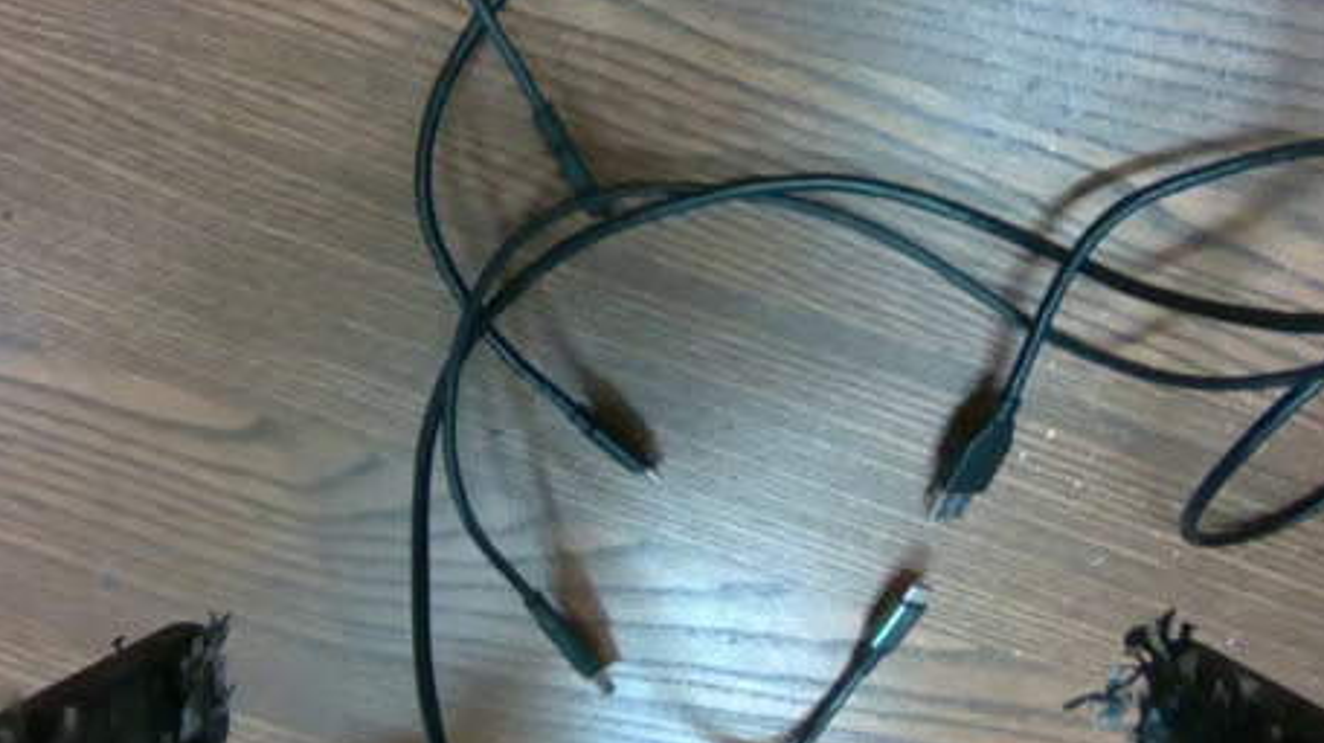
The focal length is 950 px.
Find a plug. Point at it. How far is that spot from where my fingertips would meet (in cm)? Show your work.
Where the fingertips would meet: at (685, 683), depth ≈ 9.5 cm
Plug: at (971, 462), depth ≈ 29.0 cm
Ahead = object depth − fingertip depth = 29.0 − 9.5 = 19.5 cm
Right of the fingertips ≈ 8.6 cm
Down from the fingertips ≈ 0.1 cm
Total distance = √(ahead² + right² + down²) = √(19.5² + 8.6² + 0.1²) = 21.3 cm
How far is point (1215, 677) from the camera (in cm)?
8.4
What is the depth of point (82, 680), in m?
0.077
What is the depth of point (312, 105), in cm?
28.4
